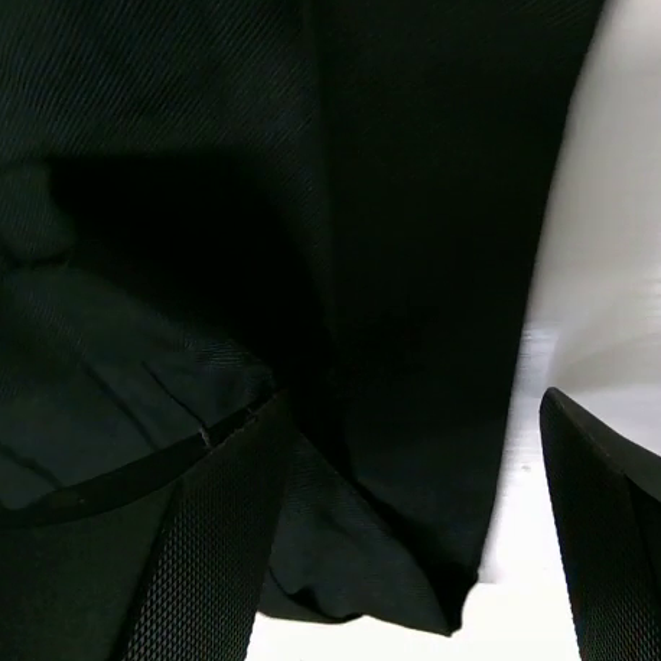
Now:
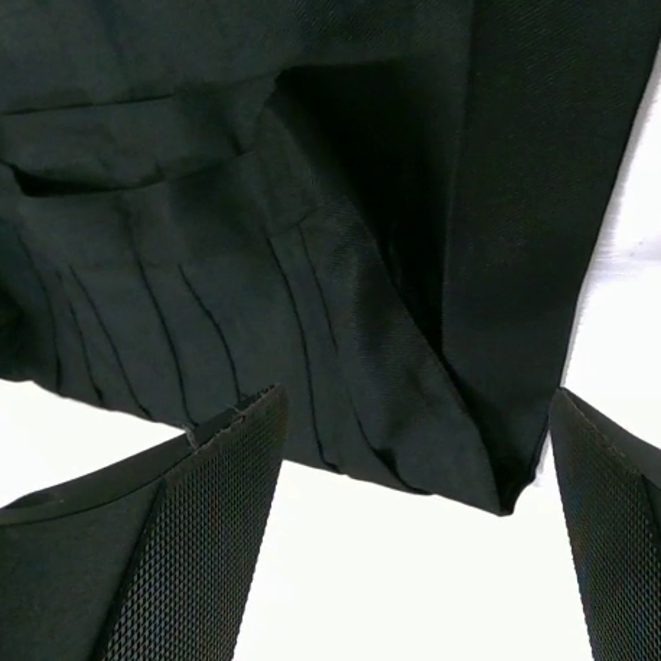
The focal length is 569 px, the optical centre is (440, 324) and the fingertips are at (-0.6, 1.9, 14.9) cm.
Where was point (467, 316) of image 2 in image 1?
[379, 443]
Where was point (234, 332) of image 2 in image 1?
[73, 477]
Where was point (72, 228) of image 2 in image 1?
out of view
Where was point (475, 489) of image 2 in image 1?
[414, 609]
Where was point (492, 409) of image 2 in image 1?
[423, 529]
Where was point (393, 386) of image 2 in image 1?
[303, 528]
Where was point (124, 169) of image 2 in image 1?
out of view
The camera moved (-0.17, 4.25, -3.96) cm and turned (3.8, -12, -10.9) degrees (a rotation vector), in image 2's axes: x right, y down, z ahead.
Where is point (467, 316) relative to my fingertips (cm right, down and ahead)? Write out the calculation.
In image 1: (379, 443)
Lens distortion: small
Corrected for the turn = (379, 443) rotated by (-3.8, 12, 10.9) degrees = (473, 480)
Shift in y = 480 - 316 = 164 px
Pixels from centre = 480 - 324 = 156 px
Depth = (focal length * move down - pixels from centre * move ahead) / shift = (569 * 4.25 - 156 * (-3.96)) / 164 = (2418.25 - (-617.76)) / 164 = 3036.01 / 164 = 18.5 cm
Right of the camera = (x - centre x) * depth / focal length = (467 - 440) * 18.5 / 569 = 0.9 cm
Down from the camera = (y - centre y) * depth / focal length = (316 - 324) * 18.5 / 569 = -0.3 cm
From the fingertips = (right, down, depth) - fingertips = (0.9, -0.3, 18.5) - (-0.6, 1.9, 14.9) = (1.5, -2.2, 3.6) cm
Between the fingers? no
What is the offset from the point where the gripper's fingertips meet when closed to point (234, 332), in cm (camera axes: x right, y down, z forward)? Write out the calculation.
In image 1: (73, 477)
Lens distortion: small
Corrected for the turn = (73, 477) rotated by (-3.8, 12, 10.9) degrees = (196, 444)
Shift in y = 444 - 332 = 112 px
Pixels from centre = 444 - 324 = 120 px
Depth = (focal length * move down - pixels from centre * move ahead) / shift = (569 * 4.25 - 120 * (-3.96)) / 112 = (2418.25 - (-475.2)) / 112 = 2893.45 / 112 = 25.8 cm
Right of the camera = (x - centre x) * depth / focal length = (234 - 440) * 25.8 / 569 = -9.3 cm
Down from the camera = (y - centre y) * depth / focal length = (332 - 324) * 25.8 / 569 = 0.4 cm
From the fingertips = (right, down, depth) - fingertips = (-9.3, 0.4, 25.8) - (-0.6, 1.9, 14.9) = (-8.7, -1.5, 10.9) cm
Between the fingers? no
